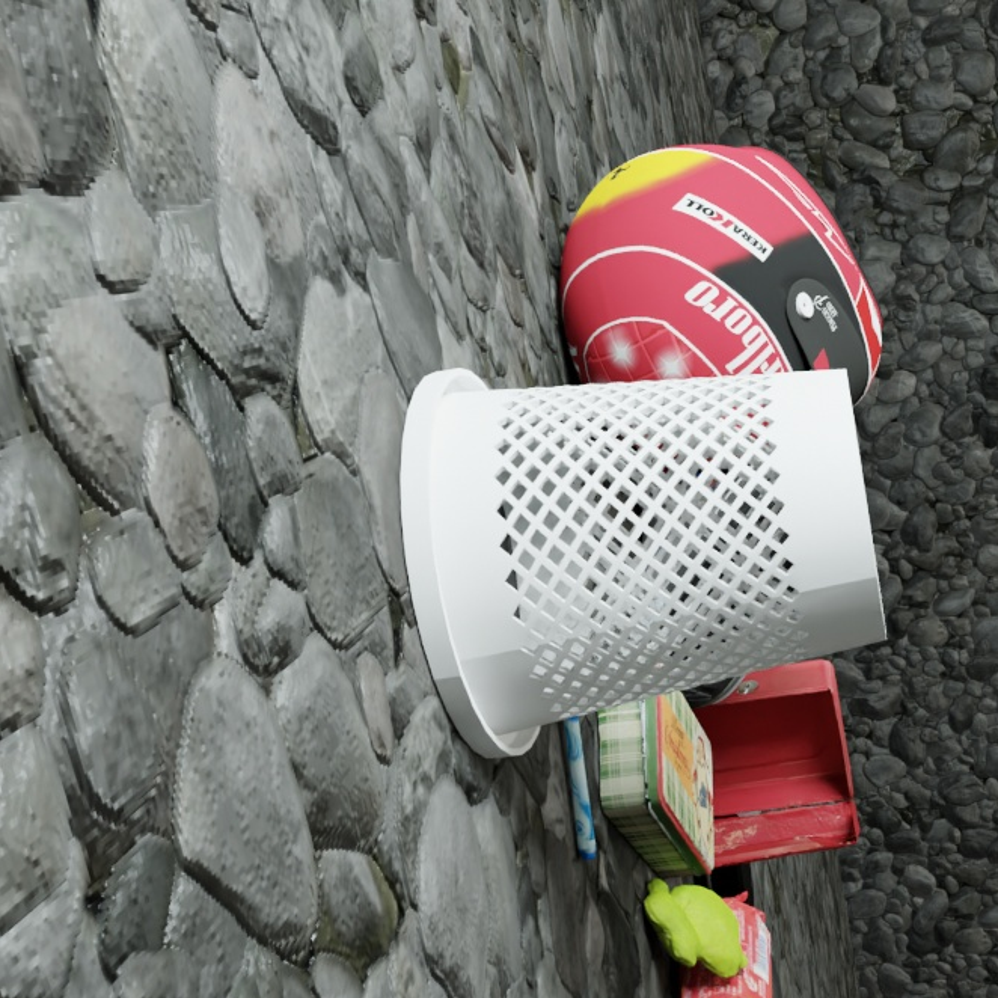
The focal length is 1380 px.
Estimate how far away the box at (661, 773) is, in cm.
100.8
